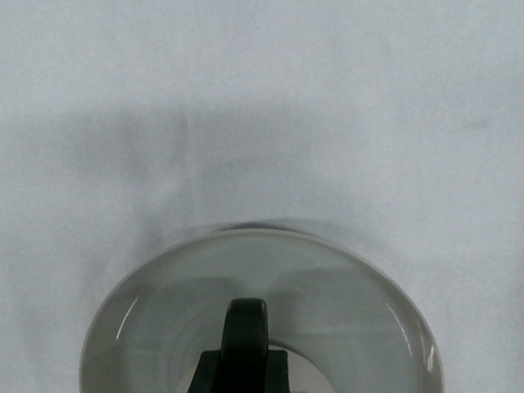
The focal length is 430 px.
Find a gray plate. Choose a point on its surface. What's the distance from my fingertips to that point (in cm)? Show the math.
Where the fingertips would meet: at (243, 374), depth ≈ 16.4 cm
Gray plate: at (340, 313), depth ≈ 21.5 cm
Forward = object depth - fingertip depth = 21.5 - 16.4 = 5.1 cm
Right of the fingertips ≈ 4.5 cm
Down from the fingertips ≈ -1.2 cm
Straight-line distance = √(forward² + right² + down²) = √(5.1² + 4.5² + (-1.2)²) = 6.9 cm
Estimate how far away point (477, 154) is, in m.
0.198
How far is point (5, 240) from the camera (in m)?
0.223
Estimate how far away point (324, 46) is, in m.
0.189
